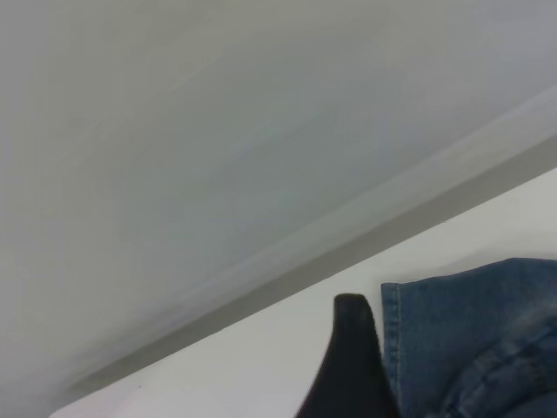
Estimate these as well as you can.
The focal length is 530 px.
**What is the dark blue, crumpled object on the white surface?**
It is a piece of denim clothing, probably a pair of jeans.

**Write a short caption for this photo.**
Folded blue denim on a white surface

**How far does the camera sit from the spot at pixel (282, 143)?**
44.1cm

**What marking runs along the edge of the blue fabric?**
A line of stitching runs along its hem.

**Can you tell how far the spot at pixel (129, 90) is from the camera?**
34.0cm

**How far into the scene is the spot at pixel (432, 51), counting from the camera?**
40.3cm

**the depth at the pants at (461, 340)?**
52.3cm

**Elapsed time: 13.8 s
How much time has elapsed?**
The elapsed time is 13.8 s.

